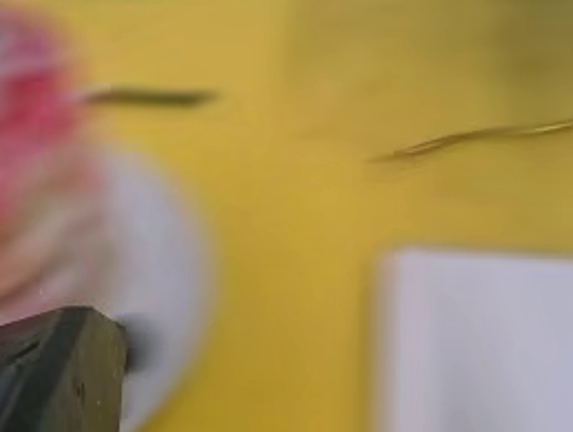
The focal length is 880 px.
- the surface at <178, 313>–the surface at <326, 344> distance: 3.6 centimeters
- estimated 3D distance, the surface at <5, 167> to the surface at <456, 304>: 10.8 centimeters
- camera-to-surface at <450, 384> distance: 19.2 centimeters
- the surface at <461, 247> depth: 23.3 centimeters
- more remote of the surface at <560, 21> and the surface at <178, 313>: the surface at <560, 21>
